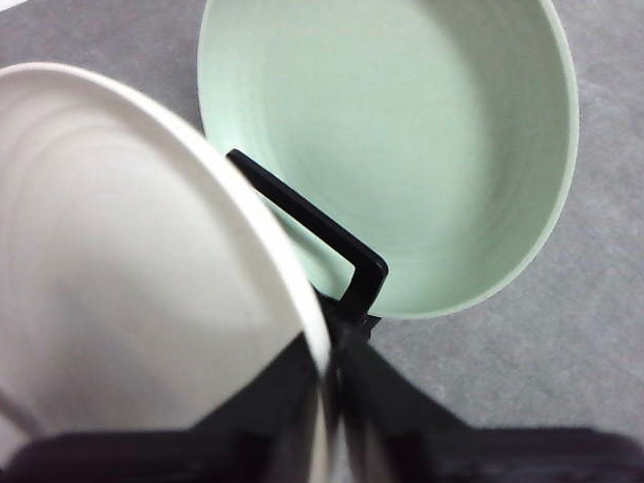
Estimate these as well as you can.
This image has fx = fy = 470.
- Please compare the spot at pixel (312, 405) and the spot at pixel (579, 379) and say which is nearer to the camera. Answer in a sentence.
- The spot at pixel (312, 405) is nearer.
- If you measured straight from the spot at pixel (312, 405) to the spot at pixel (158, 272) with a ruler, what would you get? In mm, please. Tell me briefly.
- Roughly 77 millimetres.
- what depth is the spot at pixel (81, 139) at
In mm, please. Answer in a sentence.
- It's roughly 159 millimetres from the lens.
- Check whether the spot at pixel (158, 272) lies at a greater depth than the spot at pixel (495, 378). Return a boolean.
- false
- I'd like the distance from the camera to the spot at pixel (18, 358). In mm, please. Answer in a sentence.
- It's about 187 millimetres away.
